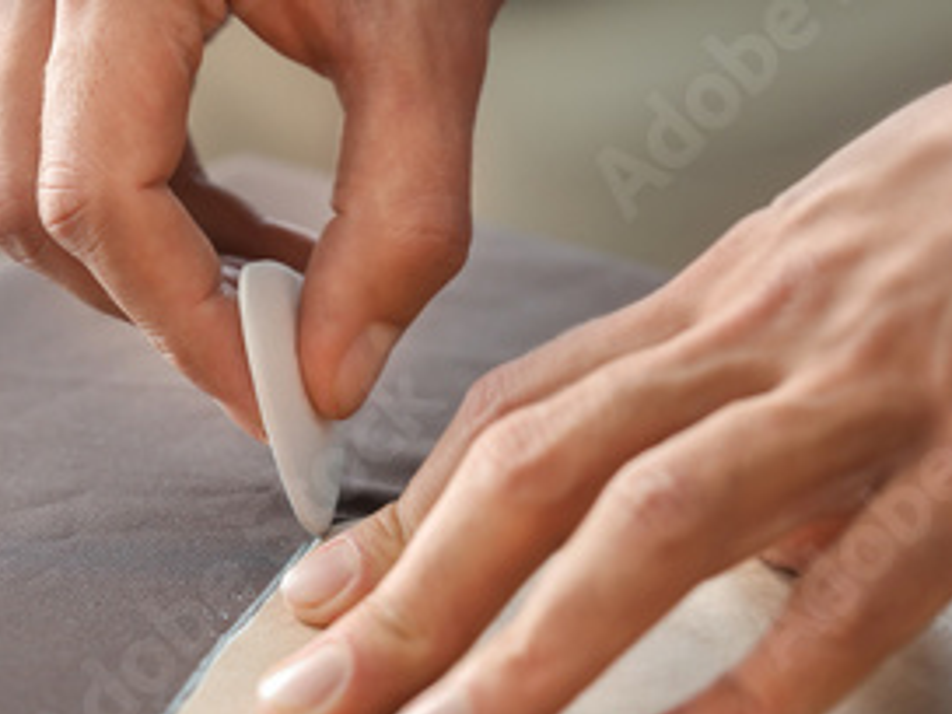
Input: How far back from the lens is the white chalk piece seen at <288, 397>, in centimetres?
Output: around 52.7 centimetres
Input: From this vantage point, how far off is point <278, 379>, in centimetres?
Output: around 52.5 centimetres
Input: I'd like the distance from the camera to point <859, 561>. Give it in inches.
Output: around 17.9 inches
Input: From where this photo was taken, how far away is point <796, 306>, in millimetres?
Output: around 478 millimetres
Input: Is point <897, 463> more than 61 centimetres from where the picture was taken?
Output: no
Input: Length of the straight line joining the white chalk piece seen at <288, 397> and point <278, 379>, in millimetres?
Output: around 4 millimetres
